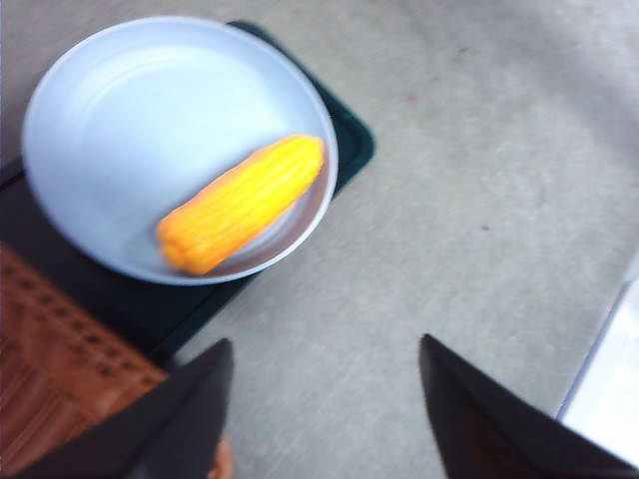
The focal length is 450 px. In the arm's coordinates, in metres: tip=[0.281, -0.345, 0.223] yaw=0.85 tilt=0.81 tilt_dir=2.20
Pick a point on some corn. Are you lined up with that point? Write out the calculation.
Corn: at (242, 203)
Where the gripper would land if lowered vertically: (263, 406)
Gap right in the image ≈ -0.026 m
Gap up in the image ≈ 0.119 m
Image right, in the arm's axes = (cos(yaw), sin(yaw)) = (cos(0.85), sin(0.85)) = (0.660, 0.751)
Image up, in the arm's axes = (-sin(yaw), cos(yaw)) = (-0.751, 0.660)
Move = gap right · image right + gap up · image up = -0.026 · (0.660, 0.751) + 0.119 · (-0.751, 0.660) = (-0.107, 0.059) m
Goal = tip + move = (0.281, -0.345) + (-0.107, 0.059) = (0.174, -0.286) m
Length of the move = √((-0.107)² + 0.059²) = 0.122 m
Lined up (within 0.02 m)? 0.122 ≥ 0.02, so no
